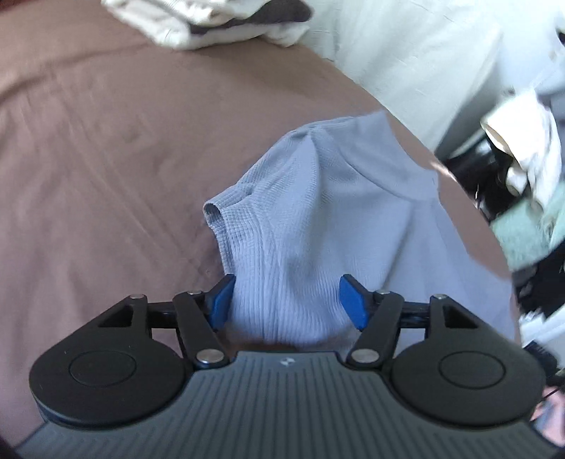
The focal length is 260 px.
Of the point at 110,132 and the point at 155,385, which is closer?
the point at 155,385

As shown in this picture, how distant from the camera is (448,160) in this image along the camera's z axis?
0.963 metres

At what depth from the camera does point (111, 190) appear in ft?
0.475

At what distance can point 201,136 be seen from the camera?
209 millimetres

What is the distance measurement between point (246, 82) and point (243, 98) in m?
0.042

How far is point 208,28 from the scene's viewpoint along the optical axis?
251 mm

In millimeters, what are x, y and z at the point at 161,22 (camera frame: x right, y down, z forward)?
(-171, -273, 251)

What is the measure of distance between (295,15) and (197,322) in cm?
53.0

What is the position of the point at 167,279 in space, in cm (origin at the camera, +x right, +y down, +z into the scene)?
(-7.0, 3.3, 14.0)

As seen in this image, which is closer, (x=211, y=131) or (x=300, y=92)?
(x=211, y=131)

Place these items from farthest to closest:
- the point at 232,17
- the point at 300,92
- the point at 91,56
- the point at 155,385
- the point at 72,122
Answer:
the point at 300,92, the point at 232,17, the point at 91,56, the point at 72,122, the point at 155,385

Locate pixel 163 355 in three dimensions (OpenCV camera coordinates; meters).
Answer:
(-0.032, 0.034, 0.056)

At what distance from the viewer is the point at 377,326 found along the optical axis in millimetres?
74

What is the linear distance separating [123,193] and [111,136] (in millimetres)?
55

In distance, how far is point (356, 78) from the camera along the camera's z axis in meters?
0.732

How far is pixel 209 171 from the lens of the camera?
19.5 cm

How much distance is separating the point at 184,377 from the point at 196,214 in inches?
5.18

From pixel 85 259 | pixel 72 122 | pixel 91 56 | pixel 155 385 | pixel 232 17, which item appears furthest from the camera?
pixel 232 17

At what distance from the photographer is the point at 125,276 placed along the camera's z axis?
0.127 metres

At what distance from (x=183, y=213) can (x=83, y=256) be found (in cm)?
7.3

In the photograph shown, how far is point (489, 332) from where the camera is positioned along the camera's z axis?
59 millimetres

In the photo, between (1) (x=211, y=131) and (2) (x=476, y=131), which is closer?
(1) (x=211, y=131)

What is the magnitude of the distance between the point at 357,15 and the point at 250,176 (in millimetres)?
772
